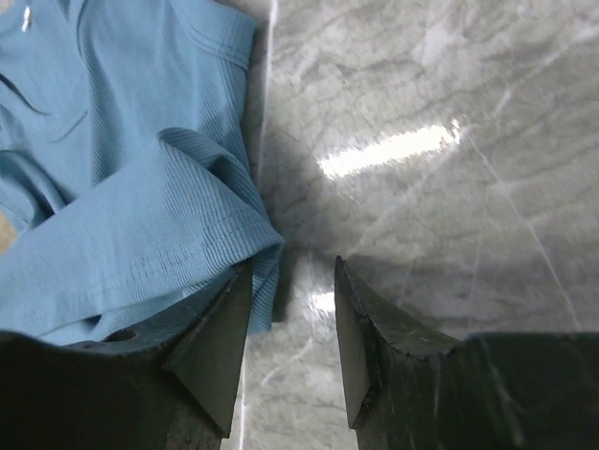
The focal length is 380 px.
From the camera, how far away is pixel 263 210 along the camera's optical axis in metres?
0.158

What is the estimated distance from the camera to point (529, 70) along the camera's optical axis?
10.4 cm

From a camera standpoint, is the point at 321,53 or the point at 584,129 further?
the point at 321,53

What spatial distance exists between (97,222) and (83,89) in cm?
11.5

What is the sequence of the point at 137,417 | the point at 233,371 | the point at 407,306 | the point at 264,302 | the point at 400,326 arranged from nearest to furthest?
the point at 137,417, the point at 400,326, the point at 233,371, the point at 407,306, the point at 264,302

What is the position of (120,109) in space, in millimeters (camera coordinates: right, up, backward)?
(-106, 68, -223)

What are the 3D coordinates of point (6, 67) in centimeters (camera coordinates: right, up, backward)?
(-24.7, 13.3, -31.8)

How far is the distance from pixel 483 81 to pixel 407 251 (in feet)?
0.197

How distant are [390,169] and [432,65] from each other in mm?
36

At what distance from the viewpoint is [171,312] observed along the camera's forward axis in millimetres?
93

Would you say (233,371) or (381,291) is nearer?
(233,371)

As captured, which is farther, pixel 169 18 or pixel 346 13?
pixel 169 18

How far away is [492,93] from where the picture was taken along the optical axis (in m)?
0.111

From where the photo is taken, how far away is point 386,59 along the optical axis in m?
0.128

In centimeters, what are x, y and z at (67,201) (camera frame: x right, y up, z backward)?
(-16.8, 1.7, -27.3)

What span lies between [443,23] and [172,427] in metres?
0.130

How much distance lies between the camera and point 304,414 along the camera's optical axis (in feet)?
0.576

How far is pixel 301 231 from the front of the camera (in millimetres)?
161

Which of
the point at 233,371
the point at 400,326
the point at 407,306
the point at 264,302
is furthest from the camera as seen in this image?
the point at 264,302

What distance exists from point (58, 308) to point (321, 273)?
6.39 inches

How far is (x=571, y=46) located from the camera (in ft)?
0.322

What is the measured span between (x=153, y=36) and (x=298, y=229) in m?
0.128

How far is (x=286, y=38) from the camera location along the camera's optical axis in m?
0.151
